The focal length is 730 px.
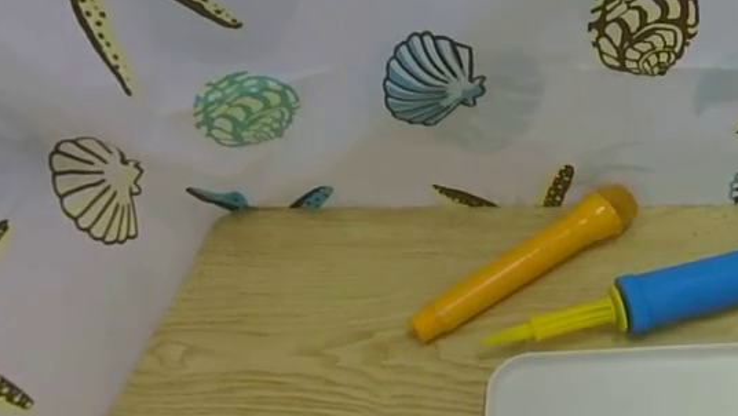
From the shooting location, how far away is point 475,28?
0.556 meters

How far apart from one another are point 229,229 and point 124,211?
0.410 ft

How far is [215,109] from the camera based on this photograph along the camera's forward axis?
65.6cm

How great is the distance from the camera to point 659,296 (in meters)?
0.545

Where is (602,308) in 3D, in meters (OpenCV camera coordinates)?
(0.182, 0.090, 0.565)

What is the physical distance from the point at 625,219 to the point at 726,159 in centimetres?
11.0

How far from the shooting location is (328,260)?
2.415ft

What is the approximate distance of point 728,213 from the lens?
0.638 metres

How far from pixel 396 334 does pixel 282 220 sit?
0.674 ft

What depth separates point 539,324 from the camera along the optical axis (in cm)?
57.1

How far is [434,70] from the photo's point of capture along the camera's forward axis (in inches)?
22.44

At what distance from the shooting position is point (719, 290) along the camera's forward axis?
542 millimetres

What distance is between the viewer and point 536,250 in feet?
2.066

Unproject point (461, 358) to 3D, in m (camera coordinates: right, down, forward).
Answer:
(0.074, 0.135, 0.602)

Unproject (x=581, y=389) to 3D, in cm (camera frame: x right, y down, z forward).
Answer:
(15.8, 15.4, 54.2)
